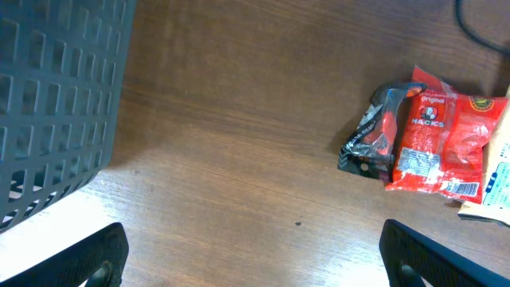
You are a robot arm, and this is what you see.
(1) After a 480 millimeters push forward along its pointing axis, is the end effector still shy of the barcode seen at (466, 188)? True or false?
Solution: false
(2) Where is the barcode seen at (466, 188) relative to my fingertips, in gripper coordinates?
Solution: Move 26.5 centimeters right, 12.0 centimeters down and 19.4 centimeters forward.
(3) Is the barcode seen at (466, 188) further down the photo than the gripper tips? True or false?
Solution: False.
